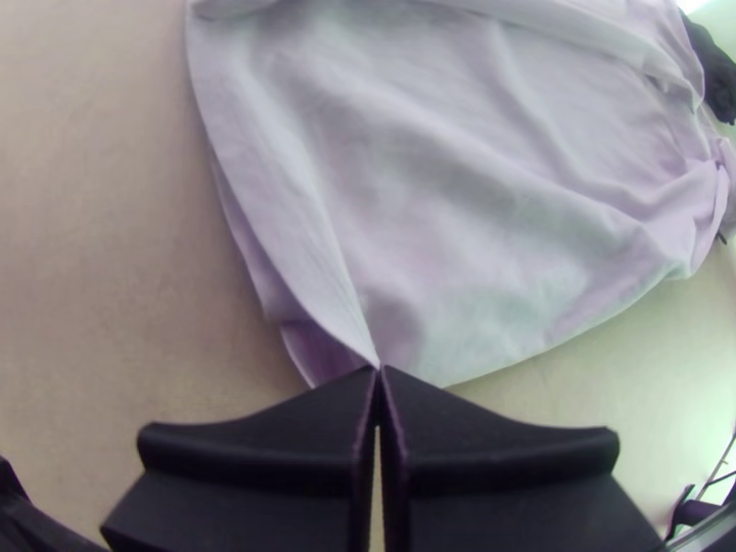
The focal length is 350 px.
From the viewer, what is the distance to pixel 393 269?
139 millimetres

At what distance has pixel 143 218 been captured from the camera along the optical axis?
0.399 feet

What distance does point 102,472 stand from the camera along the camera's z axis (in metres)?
0.099

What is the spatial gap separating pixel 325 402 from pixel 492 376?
0.105 m

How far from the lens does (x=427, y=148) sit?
5.90 inches

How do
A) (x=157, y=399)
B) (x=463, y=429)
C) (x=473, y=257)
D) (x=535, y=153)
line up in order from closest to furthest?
(x=463, y=429) < (x=157, y=399) < (x=473, y=257) < (x=535, y=153)

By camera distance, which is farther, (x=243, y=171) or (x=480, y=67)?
(x=480, y=67)

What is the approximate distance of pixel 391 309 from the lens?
5.26 inches

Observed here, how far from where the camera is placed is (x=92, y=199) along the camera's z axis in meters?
0.116

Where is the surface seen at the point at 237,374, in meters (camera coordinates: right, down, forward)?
(-0.049, 0.037, 0.122)

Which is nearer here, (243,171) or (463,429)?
(463,429)

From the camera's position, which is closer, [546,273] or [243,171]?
[243,171]

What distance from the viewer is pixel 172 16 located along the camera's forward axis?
137 millimetres

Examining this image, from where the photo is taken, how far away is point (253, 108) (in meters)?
0.136

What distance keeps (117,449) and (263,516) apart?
12.1cm

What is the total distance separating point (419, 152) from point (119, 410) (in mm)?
168

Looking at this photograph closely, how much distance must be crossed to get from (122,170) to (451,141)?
0.492 feet

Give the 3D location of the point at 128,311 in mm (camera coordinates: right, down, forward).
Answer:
(-94, 13, 115)

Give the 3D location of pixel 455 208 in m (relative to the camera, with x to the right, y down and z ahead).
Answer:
(0.039, -0.031, 0.153)

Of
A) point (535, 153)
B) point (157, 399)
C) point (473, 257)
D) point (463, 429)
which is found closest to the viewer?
point (463, 429)

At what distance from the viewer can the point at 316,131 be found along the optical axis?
0.145 meters

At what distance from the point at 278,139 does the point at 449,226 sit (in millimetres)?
82

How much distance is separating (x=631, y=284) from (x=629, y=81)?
0.223 metres
